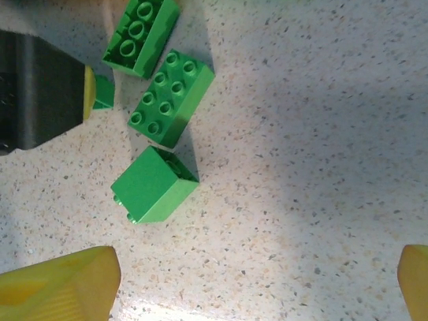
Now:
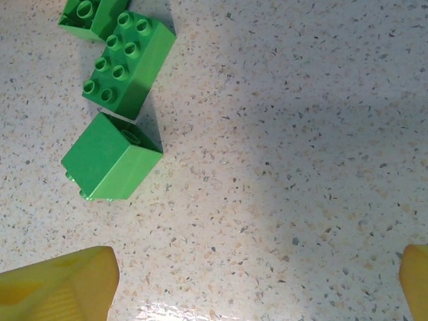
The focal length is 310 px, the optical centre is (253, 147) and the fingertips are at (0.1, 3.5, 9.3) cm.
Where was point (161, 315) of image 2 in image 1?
out of view
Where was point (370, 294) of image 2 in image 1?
out of view
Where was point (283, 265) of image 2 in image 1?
[305, 290]
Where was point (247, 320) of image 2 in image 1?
out of view
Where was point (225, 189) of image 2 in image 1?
[256, 220]
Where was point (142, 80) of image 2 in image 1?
[184, 114]
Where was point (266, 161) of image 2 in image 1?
[295, 198]
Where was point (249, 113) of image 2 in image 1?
[281, 154]
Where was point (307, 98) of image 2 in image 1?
[334, 146]
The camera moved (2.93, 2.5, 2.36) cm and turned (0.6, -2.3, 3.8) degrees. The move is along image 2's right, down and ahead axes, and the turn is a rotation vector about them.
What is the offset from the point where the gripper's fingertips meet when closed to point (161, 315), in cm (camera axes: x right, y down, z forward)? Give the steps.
Same point in image 1: out of view, so can't triangulate
Depth by eye ≈ 17.5 cm
Right of the camera ≈ -5.3 cm
Down from the camera ≈ 9.6 cm
Offset = (right, down, depth) − fingertips = (-5.3, 9.6, 17.5) − (0.1, 3.5, 9.3) = (-5.4, 6.1, 8.2) cm
Between the fingers? no
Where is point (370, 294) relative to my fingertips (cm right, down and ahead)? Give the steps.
Same point in image 1: out of view, so can't triangulate
Depth by eye ≈ 14.7 cm
Right of the camera = (x − centre x) × depth / focal length = (370 − 253) × 14.7 / 310 = 5.5 cm
Down from the camera = (y − centre y) × depth / focal length = (294 − 147) × 14.7 / 310 = 7.0 cm
Offset = (right, down, depth) − fingertips = (5.5, 7.0, 14.7) − (0.1, 3.5, 9.3) = (5.4, 3.5, 5.4) cm
Between the fingers? no
